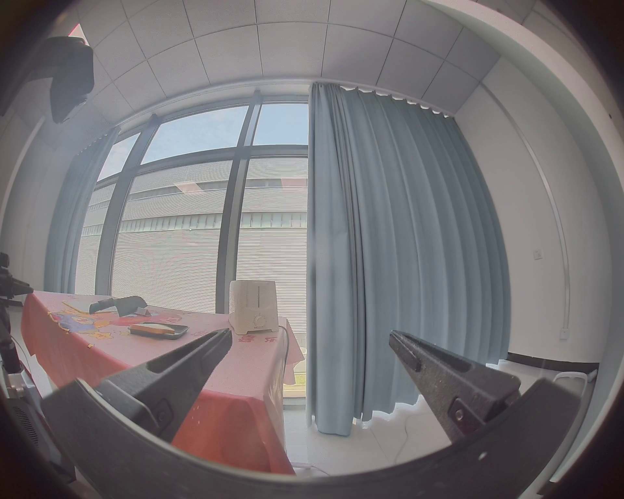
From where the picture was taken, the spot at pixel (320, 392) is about 737 mm away.
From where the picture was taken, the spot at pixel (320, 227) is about 938 mm away.
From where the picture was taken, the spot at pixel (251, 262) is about 1098 mm away.
